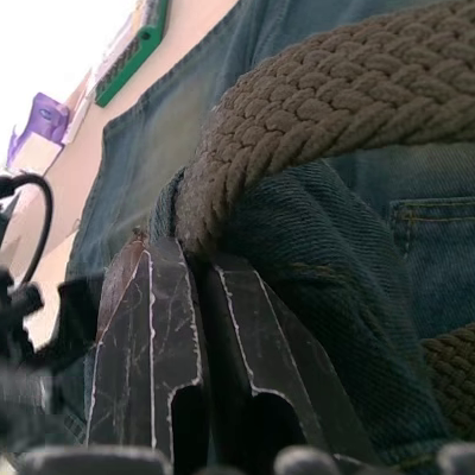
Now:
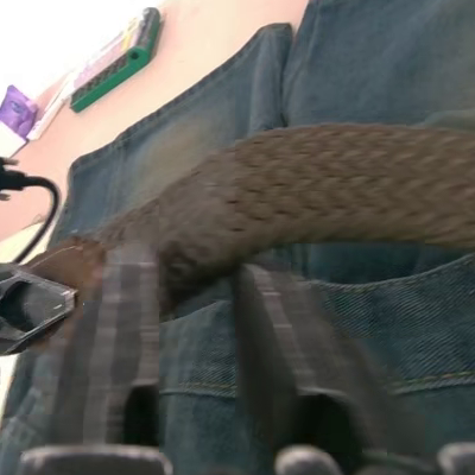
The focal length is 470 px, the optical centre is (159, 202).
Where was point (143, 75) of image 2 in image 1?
[157, 55]
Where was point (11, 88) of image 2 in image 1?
[38, 96]
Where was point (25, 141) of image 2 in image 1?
[61, 147]
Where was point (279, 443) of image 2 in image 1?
on the gripper
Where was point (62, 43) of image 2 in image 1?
[85, 40]
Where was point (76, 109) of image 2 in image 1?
[102, 104]
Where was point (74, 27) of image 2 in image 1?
[93, 21]
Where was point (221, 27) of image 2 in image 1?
out of view
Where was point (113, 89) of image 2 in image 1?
[132, 76]
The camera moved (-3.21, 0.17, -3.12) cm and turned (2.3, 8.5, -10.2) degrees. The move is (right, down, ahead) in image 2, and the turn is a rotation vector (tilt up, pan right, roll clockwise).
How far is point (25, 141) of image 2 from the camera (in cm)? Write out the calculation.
In image 1: (61, 147)
Lens distortion: small
Corrected for the turn = (61, 147) rotated by (-2.3, -8.5, 10.2) degrees = (-3, 141)
Parallax in x = -3 - 25 = -28 px
Pixels from centre = -3 - 159 = -162 px
Depth = (focal length · move right - pixels from centre · move ahead) / parallax = (470 · (-3.21) - (-162) · (-3.12)) / (-28) = (-1508.7 - 505.44) / (-28) = -2014.14 / (-28) = 71.9 cm
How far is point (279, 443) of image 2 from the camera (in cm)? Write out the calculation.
In image 1: it moves with the camera, so can't triangulate
Depth ≈ 6.5 cm
